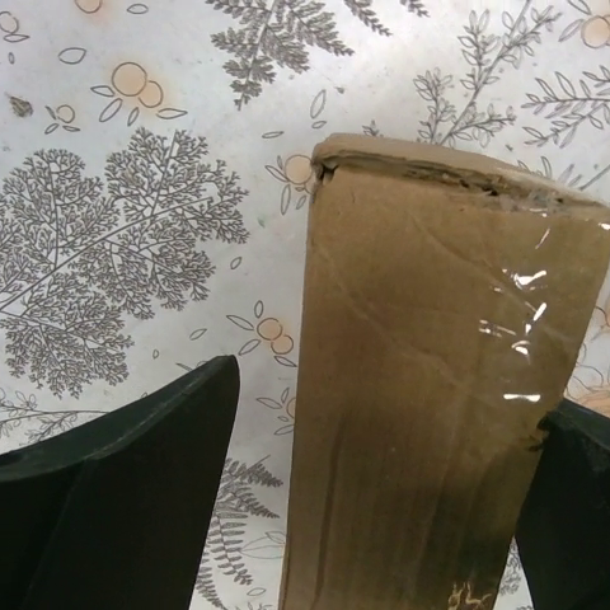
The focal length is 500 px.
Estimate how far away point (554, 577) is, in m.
0.092
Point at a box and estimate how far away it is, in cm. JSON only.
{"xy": [455, 272], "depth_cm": 8.5}
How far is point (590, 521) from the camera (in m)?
0.078
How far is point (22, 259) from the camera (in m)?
0.178
